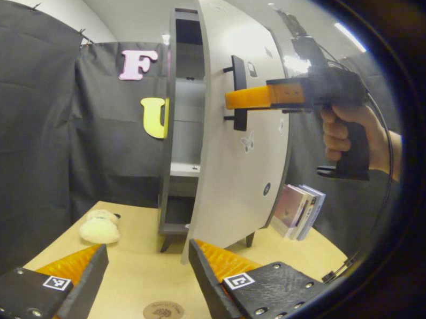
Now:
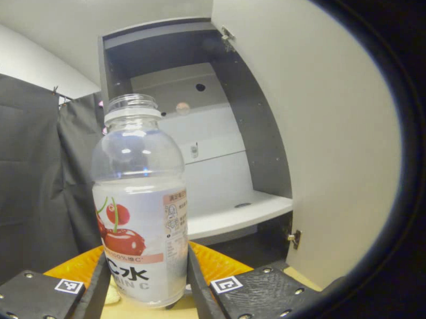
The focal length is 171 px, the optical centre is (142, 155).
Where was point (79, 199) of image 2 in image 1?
[82, 132]
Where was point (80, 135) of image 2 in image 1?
[96, 74]
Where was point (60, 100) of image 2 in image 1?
[83, 41]
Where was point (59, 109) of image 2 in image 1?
[81, 48]
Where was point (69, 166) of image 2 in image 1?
[79, 100]
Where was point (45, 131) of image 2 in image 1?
[64, 65]
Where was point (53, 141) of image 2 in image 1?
[69, 75]
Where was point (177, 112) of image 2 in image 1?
[201, 80]
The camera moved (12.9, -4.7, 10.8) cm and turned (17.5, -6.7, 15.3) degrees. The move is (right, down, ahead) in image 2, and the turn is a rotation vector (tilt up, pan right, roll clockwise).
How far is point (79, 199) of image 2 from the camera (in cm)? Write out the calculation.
Match in image 1: (82, 132)
Lens distortion: too large to triangulate
Estimated depth ≈ 95.6 cm
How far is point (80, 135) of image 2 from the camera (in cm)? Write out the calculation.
Match in image 1: (96, 74)
Lens distortion: too large to triangulate
Estimated depth ≈ 111.4 cm
